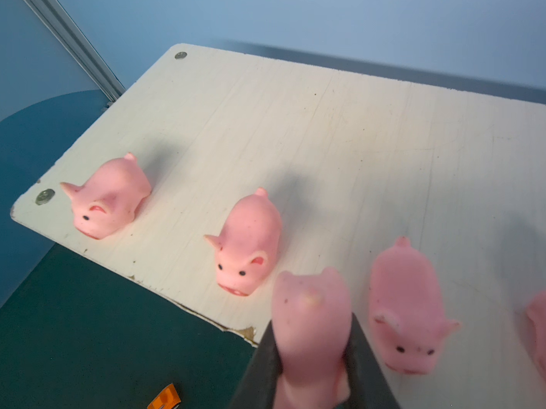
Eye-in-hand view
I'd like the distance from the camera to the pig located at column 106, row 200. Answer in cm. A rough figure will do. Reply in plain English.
About 15cm.
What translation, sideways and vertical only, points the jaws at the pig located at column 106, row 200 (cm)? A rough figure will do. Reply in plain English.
11cm to the left and 1cm up.
